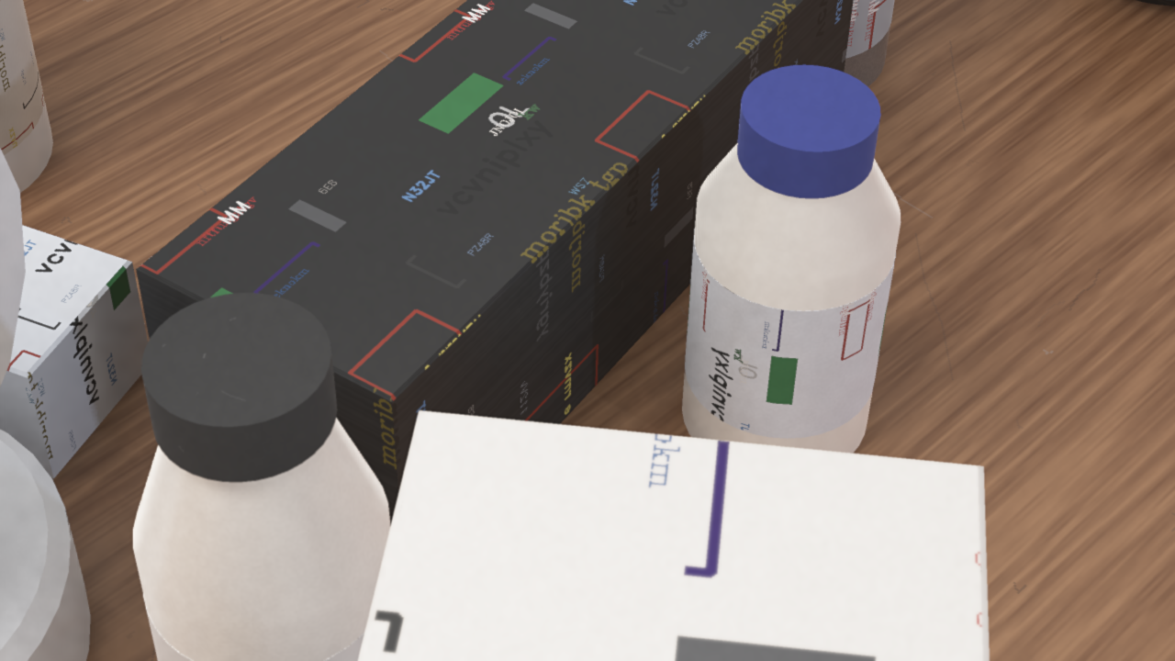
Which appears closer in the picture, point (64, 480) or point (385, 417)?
point (385, 417)

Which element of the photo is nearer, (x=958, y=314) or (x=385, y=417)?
(x=385, y=417)

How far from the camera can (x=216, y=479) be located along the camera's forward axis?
0.319 meters

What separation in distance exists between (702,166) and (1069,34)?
0.168 meters

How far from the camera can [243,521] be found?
1.067 ft

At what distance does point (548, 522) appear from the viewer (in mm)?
221

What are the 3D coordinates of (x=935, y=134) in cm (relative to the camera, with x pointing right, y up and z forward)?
(10.0, 5.6, 57.8)

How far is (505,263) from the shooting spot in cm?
44.3

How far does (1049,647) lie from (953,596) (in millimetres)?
247

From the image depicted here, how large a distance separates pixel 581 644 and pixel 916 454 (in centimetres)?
29.2

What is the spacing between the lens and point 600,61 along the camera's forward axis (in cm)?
49.5

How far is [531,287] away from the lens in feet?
1.470

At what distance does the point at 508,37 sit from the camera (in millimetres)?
502

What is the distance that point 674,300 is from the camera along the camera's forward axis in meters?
0.526

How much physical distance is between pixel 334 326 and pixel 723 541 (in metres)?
0.221

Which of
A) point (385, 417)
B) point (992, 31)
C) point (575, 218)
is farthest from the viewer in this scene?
point (992, 31)

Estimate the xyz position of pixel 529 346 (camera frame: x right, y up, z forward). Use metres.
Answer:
(-0.013, -0.004, 0.460)
